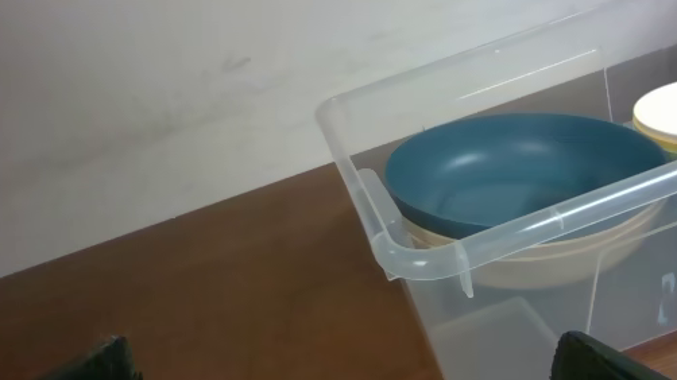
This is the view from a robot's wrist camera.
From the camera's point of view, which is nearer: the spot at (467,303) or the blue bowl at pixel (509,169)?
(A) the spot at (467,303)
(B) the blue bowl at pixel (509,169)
(A)
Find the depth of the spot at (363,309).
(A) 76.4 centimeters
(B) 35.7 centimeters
(B)
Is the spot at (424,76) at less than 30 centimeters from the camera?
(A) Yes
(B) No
(B)
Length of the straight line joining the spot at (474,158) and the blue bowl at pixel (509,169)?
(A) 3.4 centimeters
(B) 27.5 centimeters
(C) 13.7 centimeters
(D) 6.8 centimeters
(A)
